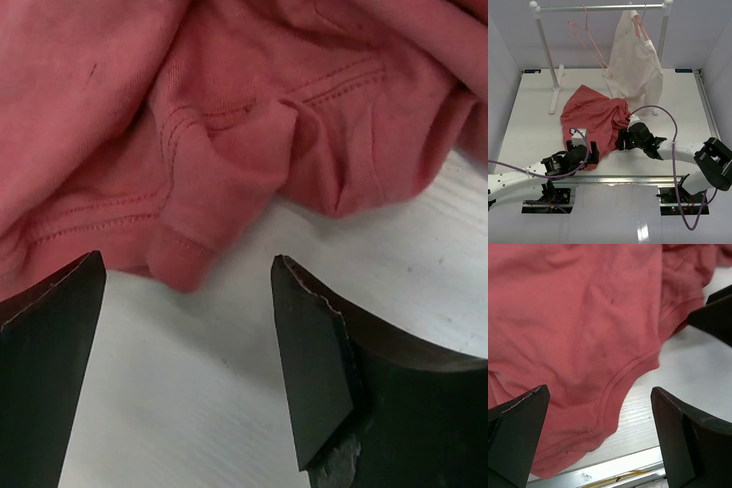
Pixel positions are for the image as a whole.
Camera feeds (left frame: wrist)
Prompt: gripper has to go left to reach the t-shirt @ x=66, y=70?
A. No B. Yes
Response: B

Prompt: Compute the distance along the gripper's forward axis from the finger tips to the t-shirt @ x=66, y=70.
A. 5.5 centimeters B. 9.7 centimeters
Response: A

